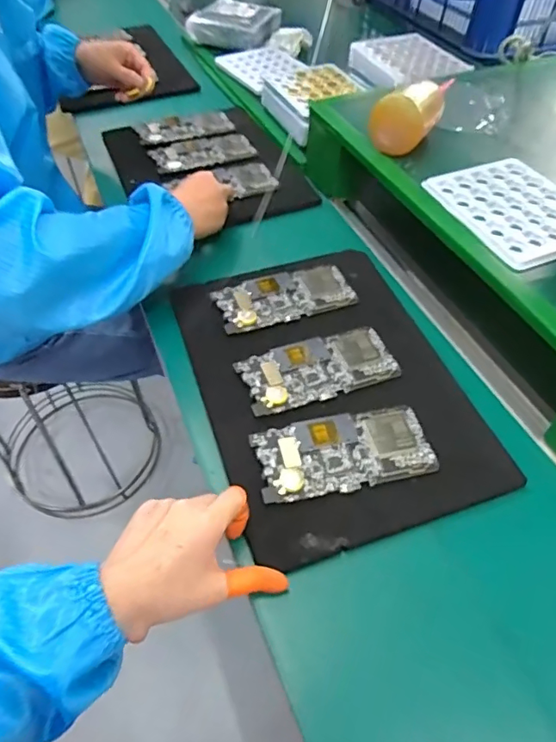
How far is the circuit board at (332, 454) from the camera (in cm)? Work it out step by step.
Edges: (262, 470), (426, 437)
Physical span ≈ 15.0 cm
Span in pixels = sqrt((426 - 262)^2 + (470 - 437)^2) = 167 px
Focal length ≈ 510 px
Depth = focal length * physical span / span in pixels = 510 * 15.0 / 167 = 45.8 cm
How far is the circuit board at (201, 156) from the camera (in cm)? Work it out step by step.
Edges: (154, 162), (252, 146)
Physical span ≈ 15.2 cm
Span in pixels = sqrt((252 - 154)^2 + (162 - 146)^2) = 99 px
Depth = focal length * physical span / span in pixels = 510 * 15.2 / 99 = 78.3 cm
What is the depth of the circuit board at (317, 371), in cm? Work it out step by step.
Edges: (247, 387), (388, 350)
Physical span ≈ 14.8 cm
Span in pixels = sqrt((388 - 247)^2 + (387 - 350)^2) = 146 px
Depth = focal length * physical span / span in pixels = 510 * 14.8 / 146 = 51.7 cm
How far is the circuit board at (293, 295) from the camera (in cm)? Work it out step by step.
Edges: (219, 310), (347, 281)
Physical span ≈ 15.0 cm
Span in pixels = sqrt((347 - 219)^2 + (310 - 281)^2) = 131 px
Depth = focal length * physical span / span in pixels = 510 * 15.0 / 131 = 58.4 cm
